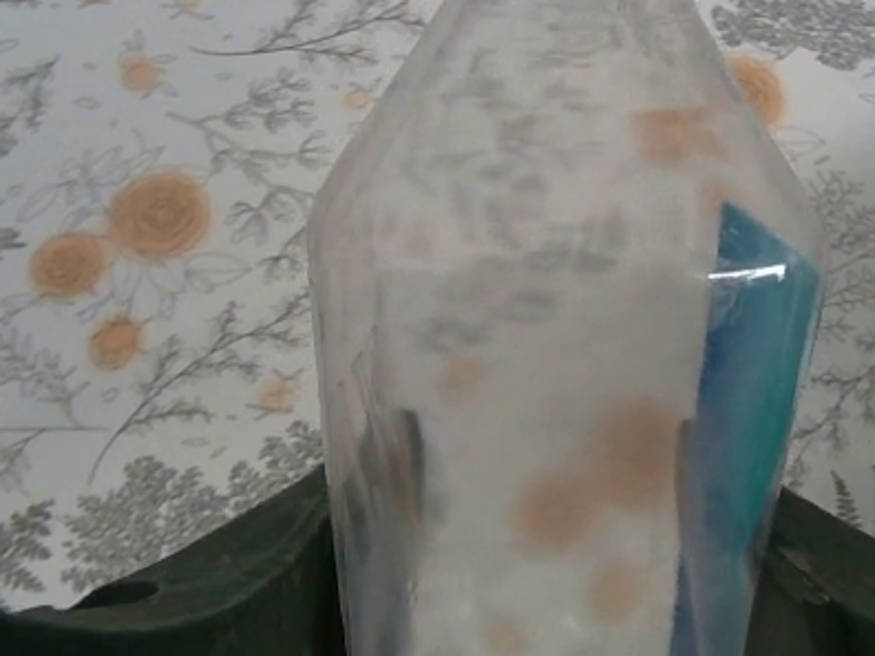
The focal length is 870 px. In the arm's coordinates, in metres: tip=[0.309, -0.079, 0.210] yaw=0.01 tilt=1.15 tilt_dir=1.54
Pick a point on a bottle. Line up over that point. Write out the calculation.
Bottle: pixel (566, 261)
Spot straight below the gripper: (549, 433)
Error right in the image ~ -0.005 m
Error up in the image ~ 0.002 m
Image right, in the arm's axes = (cos(yaw), sin(yaw)) = (cos(0.01), sin(0.01)) = (1.000, 0.010)
Image up, in the arm's axes = (-sin(yaw), cos(yaw)) = (-0.010, 1.000)
Move = error right * image right + error up * image up = -0.005 * (1.000, 0.010) + 0.002 * (-0.010, 1.000) = (-0.005, 0.002) m
Target = tip + move = (0.309, -0.079) + (-0.005, 0.002) = (0.304, -0.077) m
Length of the move = sqrt((-0.005)**2 + 0.002**2) = 0.005 m
Lined up to begin with (within 0.02 m)? 0.005 < 0.02, so yes
